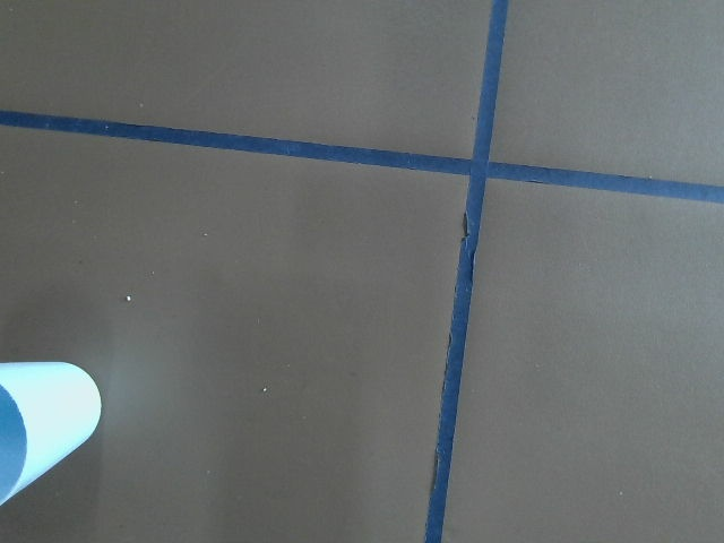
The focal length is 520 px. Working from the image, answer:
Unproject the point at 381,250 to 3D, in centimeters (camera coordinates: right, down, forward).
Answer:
(1.2, -1.2, 33.4)

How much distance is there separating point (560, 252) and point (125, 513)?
1.068 feet

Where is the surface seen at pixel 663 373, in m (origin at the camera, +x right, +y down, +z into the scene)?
(0.184, 0.064, 0.321)

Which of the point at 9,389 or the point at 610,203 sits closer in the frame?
the point at 9,389

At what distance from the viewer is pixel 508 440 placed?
32.5 cm

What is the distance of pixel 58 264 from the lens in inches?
13.66

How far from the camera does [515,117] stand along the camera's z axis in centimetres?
33.1

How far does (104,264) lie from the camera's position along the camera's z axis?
0.345 meters

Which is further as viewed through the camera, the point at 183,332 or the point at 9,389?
the point at 183,332

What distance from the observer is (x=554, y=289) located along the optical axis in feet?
1.071

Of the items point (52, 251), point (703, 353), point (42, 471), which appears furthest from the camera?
point (52, 251)

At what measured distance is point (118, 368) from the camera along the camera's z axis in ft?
1.124

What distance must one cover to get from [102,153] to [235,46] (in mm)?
113

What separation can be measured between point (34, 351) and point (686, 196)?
1.412 ft

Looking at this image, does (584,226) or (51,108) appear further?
(51,108)

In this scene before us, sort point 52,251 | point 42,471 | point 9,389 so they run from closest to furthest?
point 9,389 → point 42,471 → point 52,251

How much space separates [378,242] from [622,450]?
0.649 feet

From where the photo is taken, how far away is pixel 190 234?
342mm

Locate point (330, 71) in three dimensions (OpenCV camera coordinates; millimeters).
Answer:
(-21, -128, 339)

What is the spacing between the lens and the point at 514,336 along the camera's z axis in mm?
327

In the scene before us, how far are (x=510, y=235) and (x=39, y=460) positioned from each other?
0.960 feet

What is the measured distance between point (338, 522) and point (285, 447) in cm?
5.7

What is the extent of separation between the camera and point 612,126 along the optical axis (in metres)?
0.327
